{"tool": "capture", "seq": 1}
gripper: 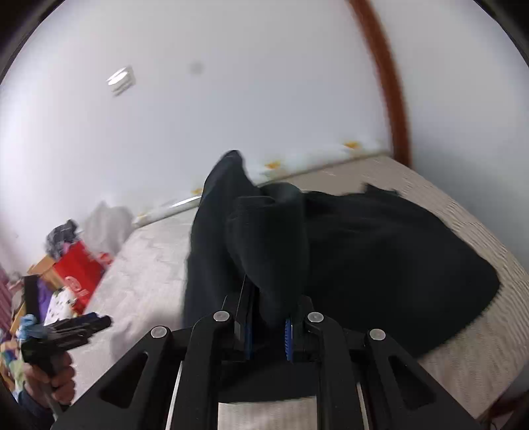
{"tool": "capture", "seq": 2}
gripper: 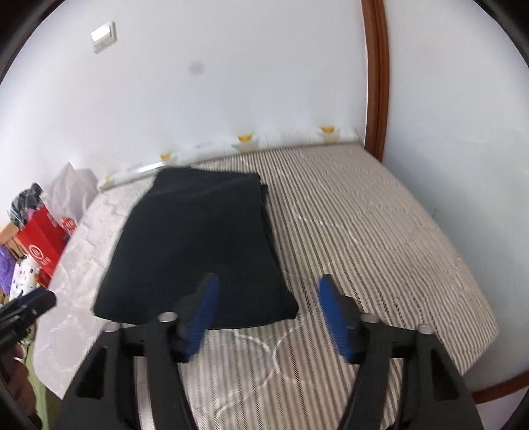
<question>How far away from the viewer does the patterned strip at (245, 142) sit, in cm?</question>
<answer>The distance from the camera to the patterned strip at (245, 142) is 53.6 centimetres.</answer>
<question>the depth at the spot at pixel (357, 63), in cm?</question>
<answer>The spot at pixel (357, 63) sits 43.7 centimetres from the camera.</answer>
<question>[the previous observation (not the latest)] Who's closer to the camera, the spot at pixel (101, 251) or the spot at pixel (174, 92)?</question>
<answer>Looking at the spot at pixel (101, 251) and the spot at pixel (174, 92), what sits nearer the lens is the spot at pixel (174, 92).</answer>
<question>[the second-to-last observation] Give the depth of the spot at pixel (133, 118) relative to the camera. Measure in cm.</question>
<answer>The distance from the camera to the spot at pixel (133, 118) is 49.9 centimetres.</answer>
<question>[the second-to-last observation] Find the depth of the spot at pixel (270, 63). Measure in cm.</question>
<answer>The camera is separated from the spot at pixel (270, 63) by 44.6 centimetres.</answer>
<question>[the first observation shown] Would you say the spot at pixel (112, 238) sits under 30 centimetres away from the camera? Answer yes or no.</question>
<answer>no</answer>
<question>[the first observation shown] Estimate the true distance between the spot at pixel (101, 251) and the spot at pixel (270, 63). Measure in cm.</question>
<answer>The direct distance between the spot at pixel (101, 251) and the spot at pixel (270, 63) works out to 88.0 centimetres.</answer>
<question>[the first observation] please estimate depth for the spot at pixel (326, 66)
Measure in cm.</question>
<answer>The camera sees the spot at pixel (326, 66) at a depth of 44.5 centimetres.</answer>
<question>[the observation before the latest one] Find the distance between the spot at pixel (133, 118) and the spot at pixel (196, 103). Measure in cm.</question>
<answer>The estimated distance from the spot at pixel (196, 103) to the spot at pixel (133, 118) is 23.5 centimetres.</answer>
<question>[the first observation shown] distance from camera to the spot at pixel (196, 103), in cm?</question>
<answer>Relative to the camera, the spot at pixel (196, 103) sits at a depth of 49.9 centimetres.</answer>
